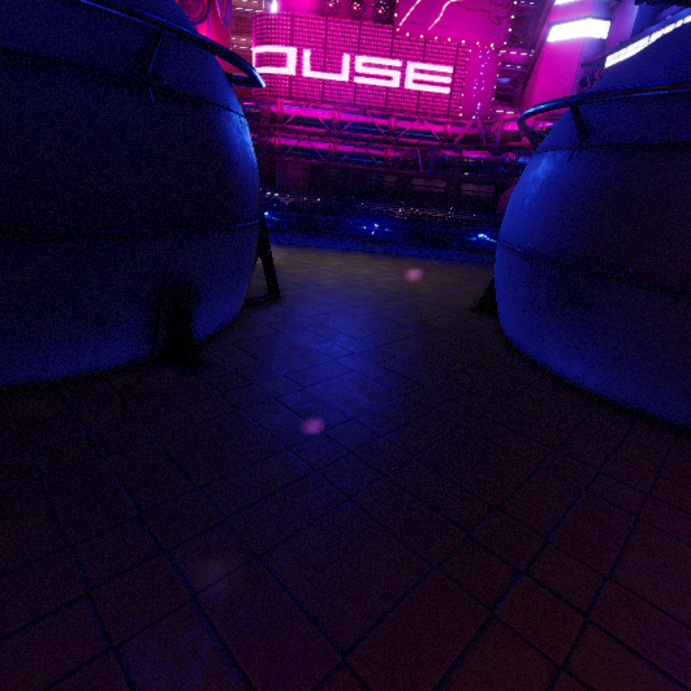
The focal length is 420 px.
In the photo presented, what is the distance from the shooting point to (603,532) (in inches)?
130

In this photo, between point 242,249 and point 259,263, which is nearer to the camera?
point 242,249

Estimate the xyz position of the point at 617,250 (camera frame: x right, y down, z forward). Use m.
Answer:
(3.30, -1.15, 4.81)

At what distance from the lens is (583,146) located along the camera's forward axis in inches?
214

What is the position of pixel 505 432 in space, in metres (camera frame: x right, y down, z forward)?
(1.82, 0.98, 4.61)

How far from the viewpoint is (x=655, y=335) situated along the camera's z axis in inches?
183

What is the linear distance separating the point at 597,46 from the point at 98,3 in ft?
133

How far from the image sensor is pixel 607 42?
3000 cm

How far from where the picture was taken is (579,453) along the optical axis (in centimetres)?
433

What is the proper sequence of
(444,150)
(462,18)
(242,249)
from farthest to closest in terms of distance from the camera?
(462,18), (444,150), (242,249)

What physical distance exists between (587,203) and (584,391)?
101 inches

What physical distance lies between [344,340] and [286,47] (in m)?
39.0

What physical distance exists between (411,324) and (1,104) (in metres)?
6.19

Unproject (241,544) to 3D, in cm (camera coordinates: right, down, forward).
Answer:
(-73, 141, 303)

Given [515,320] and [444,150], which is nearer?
[515,320]

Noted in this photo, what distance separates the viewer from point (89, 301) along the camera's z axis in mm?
4606

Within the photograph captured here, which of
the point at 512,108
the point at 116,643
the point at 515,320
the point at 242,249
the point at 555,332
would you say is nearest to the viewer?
the point at 116,643

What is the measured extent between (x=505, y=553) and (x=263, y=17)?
4480 centimetres

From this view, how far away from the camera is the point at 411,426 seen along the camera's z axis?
461 cm

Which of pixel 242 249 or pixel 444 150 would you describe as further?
pixel 444 150

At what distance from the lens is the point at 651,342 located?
15.4ft

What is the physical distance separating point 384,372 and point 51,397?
3875 millimetres

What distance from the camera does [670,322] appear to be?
177 inches
